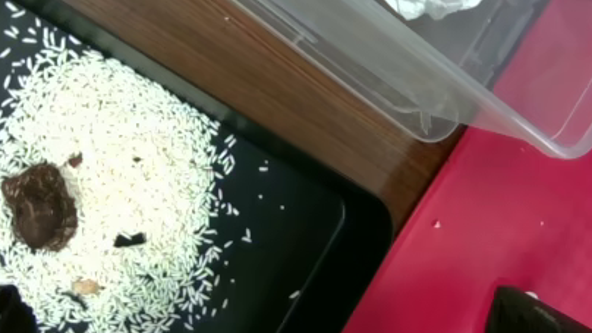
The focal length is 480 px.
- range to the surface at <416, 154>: 31.7 cm
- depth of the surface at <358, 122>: 29.7 cm
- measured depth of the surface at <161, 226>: 26.0 cm
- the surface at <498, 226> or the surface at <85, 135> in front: the surface at <85, 135>
